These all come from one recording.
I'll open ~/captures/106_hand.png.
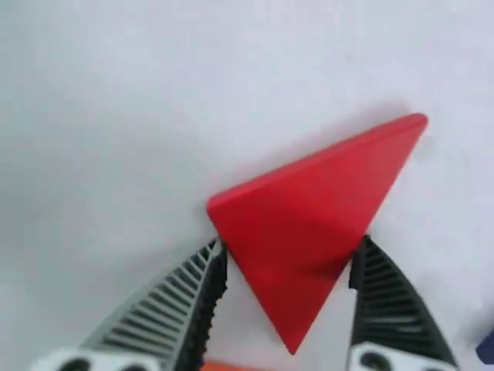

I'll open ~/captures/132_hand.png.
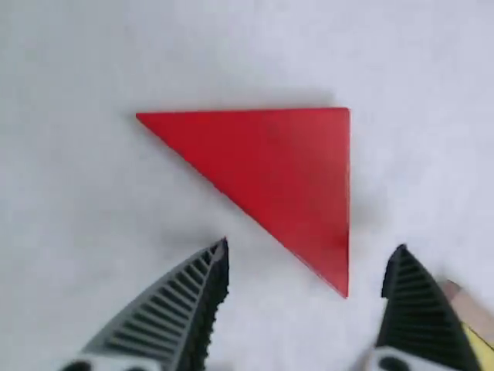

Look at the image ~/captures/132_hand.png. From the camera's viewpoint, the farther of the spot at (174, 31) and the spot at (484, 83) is the spot at (484, 83).
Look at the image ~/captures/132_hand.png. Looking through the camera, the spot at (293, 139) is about 5.0 inches away.
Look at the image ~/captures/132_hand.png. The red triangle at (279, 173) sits 5.1 inches from the camera.
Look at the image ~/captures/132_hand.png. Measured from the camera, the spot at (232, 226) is 5.1 inches away.
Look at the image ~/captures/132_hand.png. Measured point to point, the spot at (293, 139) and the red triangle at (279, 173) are 0.5 inches apart.
